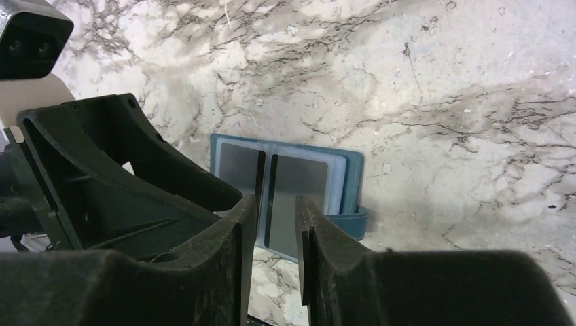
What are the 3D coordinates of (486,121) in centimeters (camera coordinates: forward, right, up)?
(18.3, 12.3, 2.7)

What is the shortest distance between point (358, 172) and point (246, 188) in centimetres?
10.6

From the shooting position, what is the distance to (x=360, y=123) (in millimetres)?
226

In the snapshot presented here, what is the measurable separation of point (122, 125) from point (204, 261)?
182 mm

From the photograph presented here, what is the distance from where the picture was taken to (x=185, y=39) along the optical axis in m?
0.32

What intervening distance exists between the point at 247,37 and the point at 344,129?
13.2cm

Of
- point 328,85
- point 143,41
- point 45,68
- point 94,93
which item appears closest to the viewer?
point 45,68

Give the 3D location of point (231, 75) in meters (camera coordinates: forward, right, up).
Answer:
(0.290, -0.057, 0.089)

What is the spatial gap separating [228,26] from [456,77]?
0.21 meters

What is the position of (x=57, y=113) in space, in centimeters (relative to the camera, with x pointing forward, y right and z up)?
(14.9, -12.0, 2.7)

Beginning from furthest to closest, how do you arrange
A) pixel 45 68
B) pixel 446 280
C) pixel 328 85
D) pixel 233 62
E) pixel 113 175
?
pixel 233 62 > pixel 328 85 > pixel 45 68 > pixel 113 175 > pixel 446 280

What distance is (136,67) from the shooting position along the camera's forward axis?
374 millimetres

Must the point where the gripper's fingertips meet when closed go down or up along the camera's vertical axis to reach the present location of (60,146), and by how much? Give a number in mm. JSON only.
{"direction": "up", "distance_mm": 27}

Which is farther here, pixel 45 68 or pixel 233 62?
pixel 233 62

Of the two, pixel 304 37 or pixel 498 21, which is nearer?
pixel 498 21

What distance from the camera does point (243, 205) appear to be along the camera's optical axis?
12.5 cm

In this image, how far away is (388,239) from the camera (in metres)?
0.22

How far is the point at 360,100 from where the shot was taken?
224 millimetres

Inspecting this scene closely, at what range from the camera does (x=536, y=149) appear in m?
0.17

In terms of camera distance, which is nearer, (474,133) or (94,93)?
(474,133)

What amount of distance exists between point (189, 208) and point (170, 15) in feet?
0.86

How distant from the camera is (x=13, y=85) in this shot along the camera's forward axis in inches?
6.59

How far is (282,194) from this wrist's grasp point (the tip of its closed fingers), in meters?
0.11

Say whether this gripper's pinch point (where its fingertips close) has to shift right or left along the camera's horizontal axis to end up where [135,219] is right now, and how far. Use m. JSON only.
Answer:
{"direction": "left", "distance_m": 0.084}

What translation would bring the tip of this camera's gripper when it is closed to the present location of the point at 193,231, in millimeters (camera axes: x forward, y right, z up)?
(27, -51, -21)

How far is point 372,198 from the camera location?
0.23 metres

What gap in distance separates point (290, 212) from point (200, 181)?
8.0 cm
